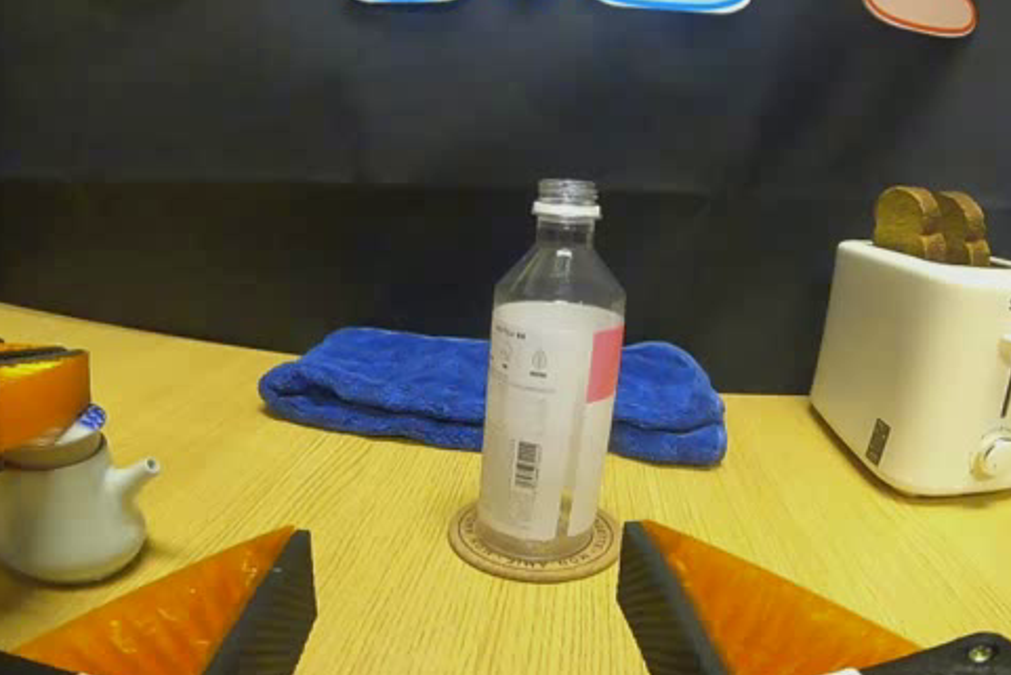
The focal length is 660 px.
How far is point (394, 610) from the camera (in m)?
0.24
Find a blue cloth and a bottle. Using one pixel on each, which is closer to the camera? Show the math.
Blue cloth: at (387, 383), depth ≈ 43.8 cm
Bottle: at (555, 345), depth ≈ 25.8 cm
Comparison: 25.8 < 43.8
Answer: bottle
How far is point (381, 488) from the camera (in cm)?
35.0
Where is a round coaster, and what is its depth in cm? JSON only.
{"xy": [593, 556], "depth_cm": 27.8}
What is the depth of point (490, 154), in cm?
53.2
